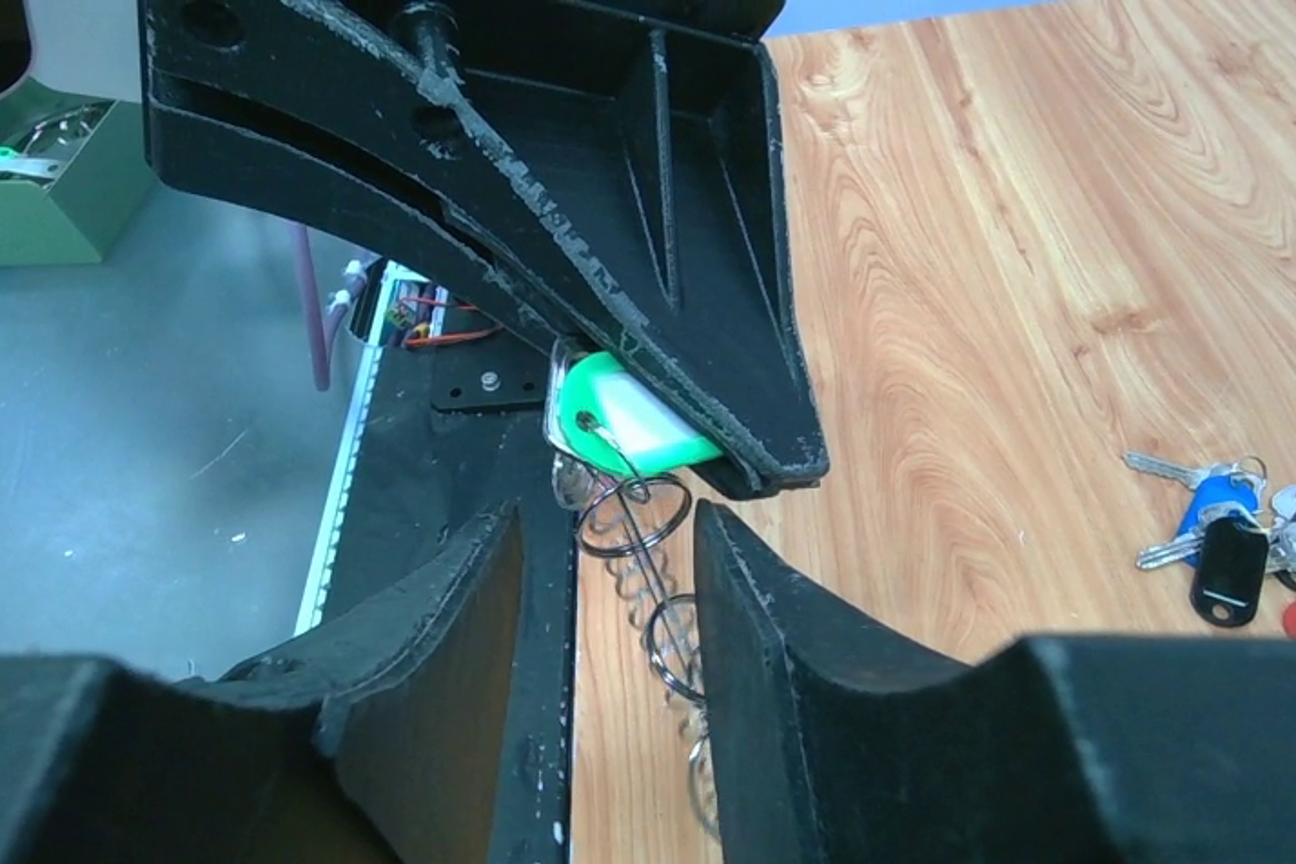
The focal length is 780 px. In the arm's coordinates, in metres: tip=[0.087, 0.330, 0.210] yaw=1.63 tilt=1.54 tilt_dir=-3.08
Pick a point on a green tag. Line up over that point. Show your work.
Green tag: at (663, 445)
Where the gripper would land: (653, 783)
Error right in the picture ≈ 0.017 m
Error up in the picture ≈ 0.003 m
Picture right, in the arm's axes = (cos(yaw), sin(yaw)) = (cos(1.63), sin(1.63)) = (-0.059, 0.998)
Picture up, in the arm's axes = (-sin(yaw), cos(yaw)) = (-0.998, -0.059)
Move = error right × picture right + error up × picture up = 0.017 × (-0.059, 0.998) + 0.003 × (-0.998, -0.059) = (-0.004, 0.017) m
New position = tip + move = (0.087, 0.330) + (-0.004, 0.017) = (0.083, 0.347) m
Distance to move = √((-0.004)² + 0.017²) = 0.017 m
Lined up before the move (within 0.02 m)? 0.017 < 0.02, so yes
